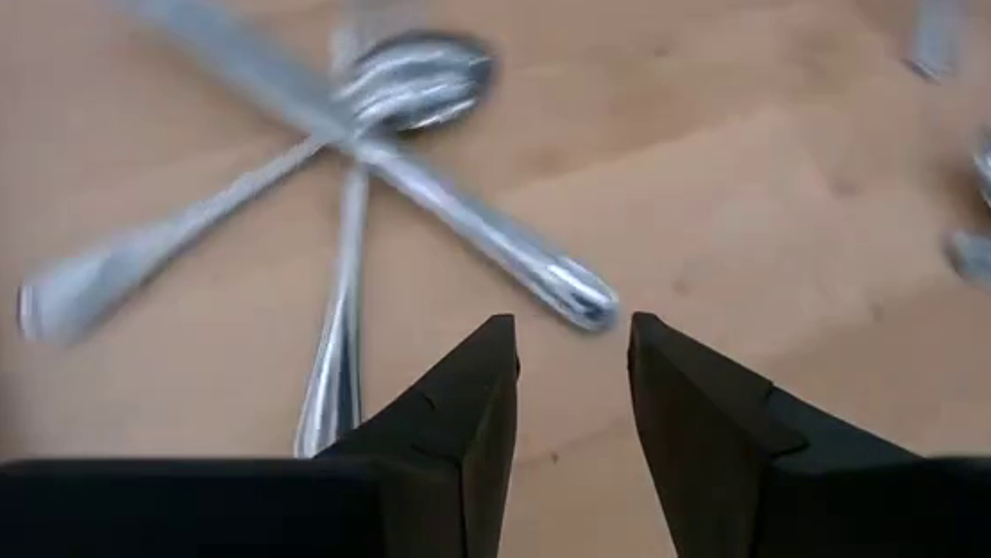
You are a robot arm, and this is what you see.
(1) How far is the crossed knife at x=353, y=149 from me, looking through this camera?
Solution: 205 millimetres
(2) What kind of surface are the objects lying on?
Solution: They are lying on a light brown, wooden-looking surface.
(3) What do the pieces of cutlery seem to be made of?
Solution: Shiny, silvery metal
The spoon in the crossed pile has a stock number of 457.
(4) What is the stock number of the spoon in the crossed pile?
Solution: The spoon's stock number is 457.
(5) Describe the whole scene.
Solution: A spoon, a knife and another utensil lie crossed over one another on a light brown, wood-like surface. Parts of more silvery items show at the right edge, and two dark gripper fingers reach in from the bottom. The picture is somewhat blurry.
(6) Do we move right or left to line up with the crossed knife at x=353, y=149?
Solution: Left
